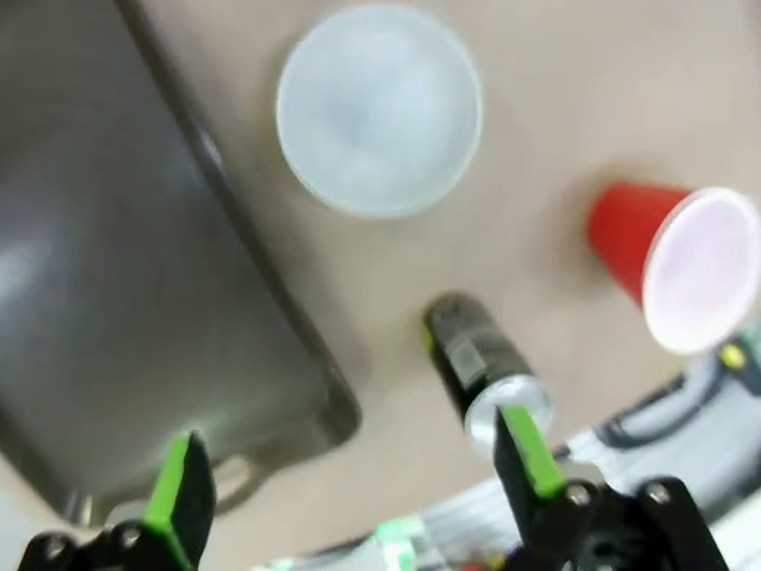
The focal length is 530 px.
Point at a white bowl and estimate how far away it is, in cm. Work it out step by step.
Location: (379, 103)
Edge pixels: (379, 5), (379, 217)
Apparent span = 217 - 5 = 212 px
Actual span: about 13.2 cm
Distance from the camera = focal length * actual span / apparent span = 530 * 13.2 / 212 = 33.0 cm
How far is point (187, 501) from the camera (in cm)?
11.3
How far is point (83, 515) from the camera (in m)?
0.394
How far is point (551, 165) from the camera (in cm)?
36.4
